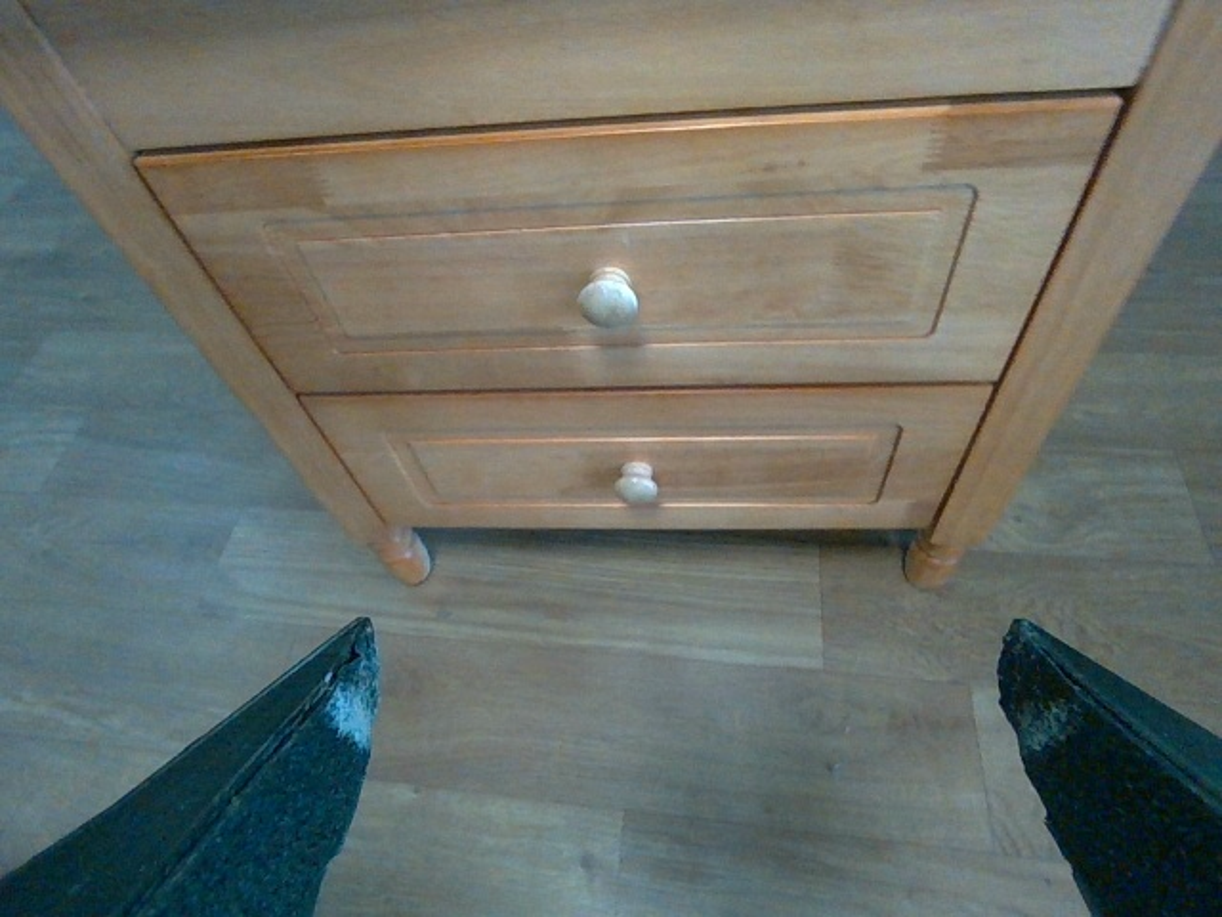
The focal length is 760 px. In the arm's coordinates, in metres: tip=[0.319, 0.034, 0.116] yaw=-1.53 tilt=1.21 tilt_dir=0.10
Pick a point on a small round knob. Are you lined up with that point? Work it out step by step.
Small round knob: at (608, 297)
Spot straight below the gripper: below the picture
Offset right in the picture ≈ -0.027 m
Offset up in the picture ≈ 0.211 m
Picture right, in the arm's axes = (cos(yaw), sin(yaw)) = (cos(-1.53), sin(-1.53)) = (0.041, -0.999)
Picture up, in the arm's axes = (-sin(yaw), cos(yaw)) = (0.999, 0.041)
Move = offset right × picture right + offset up × picture up = -0.027 × (0.041, -0.999) + 0.211 × (0.999, 0.041) = (0.210, 0.036) m
Target = tip + move = (0.319, 0.034) + (0.210, 0.036) = (0.529, 0.070) m
Length of the move = √(0.210² + 0.036²) = 0.213 m
Lined up (within 0.02 m)? 0.213 ≥ 0.02, so no
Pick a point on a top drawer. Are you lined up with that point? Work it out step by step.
Top drawer: at (176, 71)
Spot straight below the gripper: below the picture
Offset right in the picture ≈ -0.171 m
Offset up in the picture ≈ 0.236 m
Picture right, in the arm's axes = (cos(yaw), sin(yaw)) = (cos(-1.53), sin(-1.53)) = (0.041, -0.999)
Picture up, in the arm's axes = (-sin(yaw), cos(yaw)) = (0.999, 0.041)
Move = offset right × picture right + offset up × picture up = -0.171 × (0.041, -0.999) + 0.236 × (0.999, 0.041) = (0.229, 0.181) m
Target = tip + move = (0.319, 0.034) + (0.229, 0.181) = (0.548, 0.215) m
Length of the move = √(0.229² + 0.181²) = 0.292 m
Lined up (within 0.02 m)? 0.292 ≥ 0.02, so no
